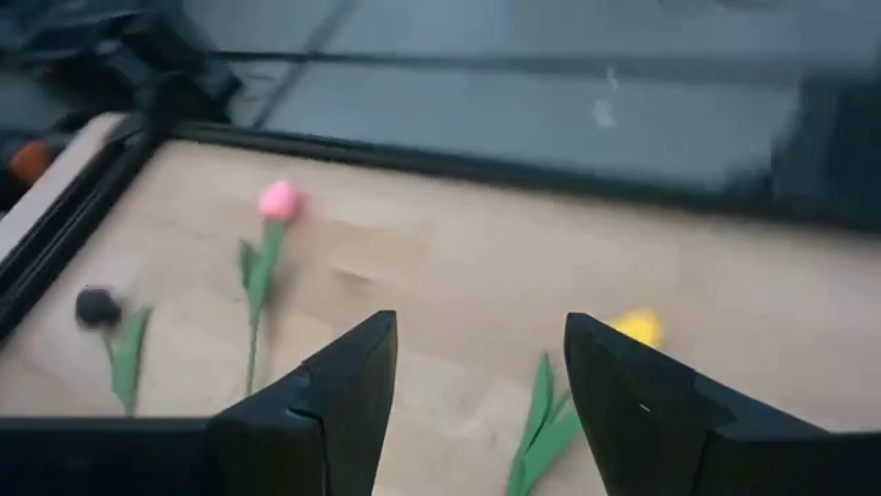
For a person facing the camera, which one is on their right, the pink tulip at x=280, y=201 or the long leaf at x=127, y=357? The long leaf
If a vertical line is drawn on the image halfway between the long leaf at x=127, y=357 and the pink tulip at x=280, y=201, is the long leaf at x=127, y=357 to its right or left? Left
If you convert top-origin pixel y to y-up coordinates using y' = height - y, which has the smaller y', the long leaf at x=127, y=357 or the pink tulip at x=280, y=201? The long leaf
